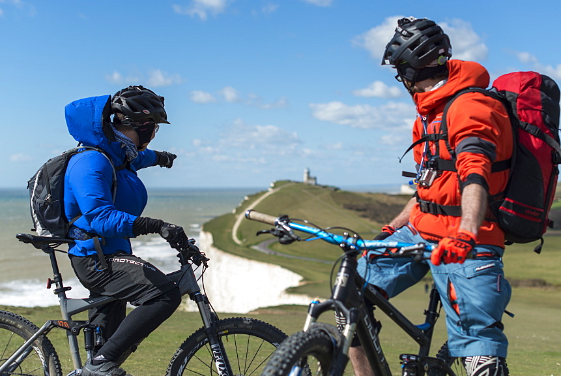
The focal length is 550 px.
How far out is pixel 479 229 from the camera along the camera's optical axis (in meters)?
3.11

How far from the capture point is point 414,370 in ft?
11.8

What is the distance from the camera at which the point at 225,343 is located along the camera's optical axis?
400 cm

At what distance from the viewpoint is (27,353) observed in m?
4.10

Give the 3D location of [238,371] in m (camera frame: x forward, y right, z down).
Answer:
(4.08, -0.31, 1.34)

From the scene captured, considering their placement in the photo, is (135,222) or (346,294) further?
(135,222)

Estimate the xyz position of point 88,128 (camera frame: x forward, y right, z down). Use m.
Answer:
(4.07, -1.43, -0.44)

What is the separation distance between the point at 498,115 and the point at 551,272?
39637mm

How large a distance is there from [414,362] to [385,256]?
82 centimetres

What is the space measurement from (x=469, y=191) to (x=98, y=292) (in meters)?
2.64

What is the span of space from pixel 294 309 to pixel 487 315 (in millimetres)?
15467

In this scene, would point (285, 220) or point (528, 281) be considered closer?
point (285, 220)

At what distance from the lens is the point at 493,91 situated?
11.4 feet

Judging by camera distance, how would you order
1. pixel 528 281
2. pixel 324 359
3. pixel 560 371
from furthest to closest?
pixel 528 281 > pixel 560 371 > pixel 324 359

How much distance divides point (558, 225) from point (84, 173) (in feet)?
285

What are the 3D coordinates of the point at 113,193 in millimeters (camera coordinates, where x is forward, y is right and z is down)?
(4069, -1240, 41)

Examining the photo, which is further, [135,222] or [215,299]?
[215,299]

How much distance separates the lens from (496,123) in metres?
3.23

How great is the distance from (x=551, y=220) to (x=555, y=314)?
18.3 metres

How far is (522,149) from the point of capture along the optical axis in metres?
3.36

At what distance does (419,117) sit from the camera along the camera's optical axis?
376cm

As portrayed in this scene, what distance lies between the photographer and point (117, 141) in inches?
166

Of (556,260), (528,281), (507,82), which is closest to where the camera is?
(507,82)
